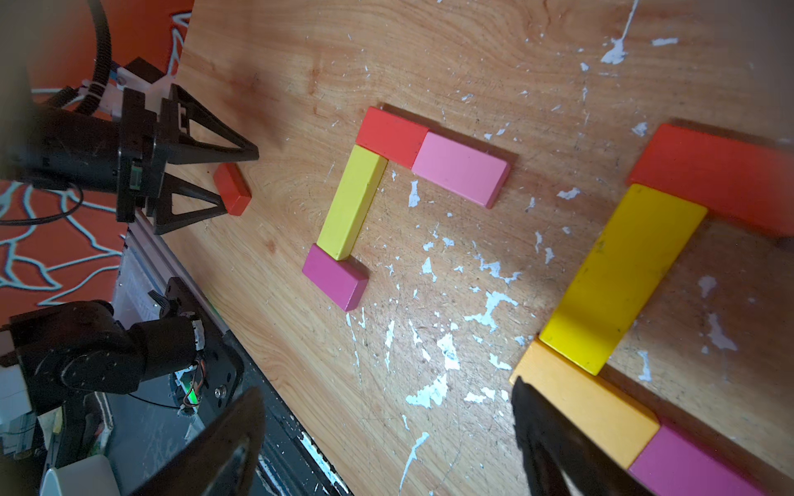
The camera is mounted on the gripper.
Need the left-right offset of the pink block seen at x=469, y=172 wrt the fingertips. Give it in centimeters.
Should be 5.2 centimeters right.
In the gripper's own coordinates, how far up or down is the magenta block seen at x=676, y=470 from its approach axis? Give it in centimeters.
Around 5.5 centimeters down, I think.
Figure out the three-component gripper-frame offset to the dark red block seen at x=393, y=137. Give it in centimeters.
It needs 0.1 centimeters right, 6.0 centimeters up and 16.2 centimeters forward.
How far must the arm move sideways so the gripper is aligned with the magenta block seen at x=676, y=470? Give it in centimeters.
Maybe 13.0 centimeters right.
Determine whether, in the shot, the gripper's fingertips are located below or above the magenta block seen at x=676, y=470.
In the shot, the gripper's fingertips are above the magenta block seen at x=676, y=470.
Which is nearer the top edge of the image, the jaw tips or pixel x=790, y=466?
The jaw tips are closer to the top edge than pixel x=790, y=466.
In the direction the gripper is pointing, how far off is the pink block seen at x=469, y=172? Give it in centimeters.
11.9 centimeters ahead.
